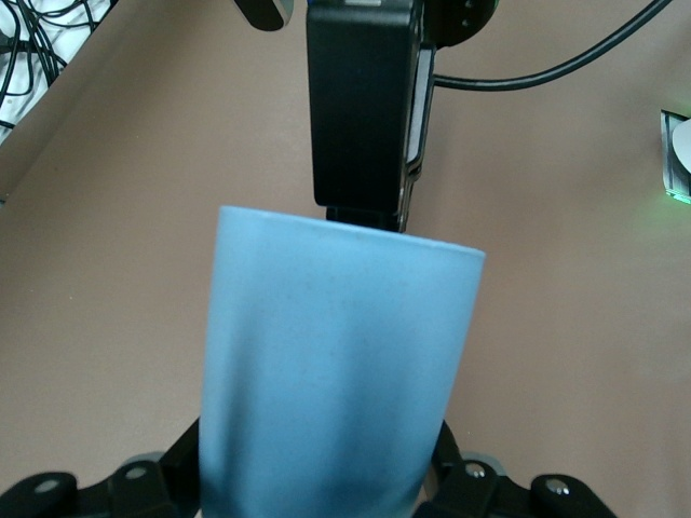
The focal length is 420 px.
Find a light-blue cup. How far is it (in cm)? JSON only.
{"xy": [339, 321], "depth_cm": 9.0}
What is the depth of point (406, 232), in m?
0.563
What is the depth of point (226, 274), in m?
0.096
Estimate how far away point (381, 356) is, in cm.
9.4
